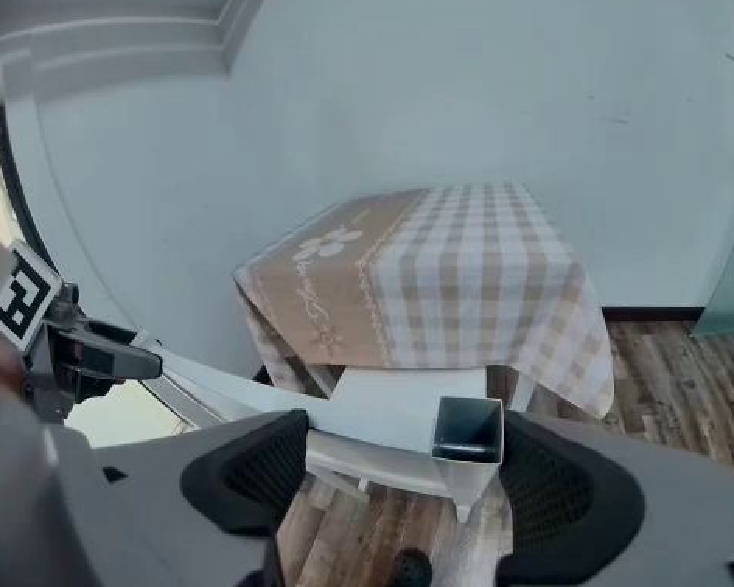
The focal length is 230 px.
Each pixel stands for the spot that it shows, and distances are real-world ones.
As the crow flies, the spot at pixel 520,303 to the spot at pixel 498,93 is 31.4 inches.
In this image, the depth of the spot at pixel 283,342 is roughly 30.0 inches.
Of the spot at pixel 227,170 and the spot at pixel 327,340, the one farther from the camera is the spot at pixel 227,170.
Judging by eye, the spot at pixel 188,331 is 35.0 inches from the camera.
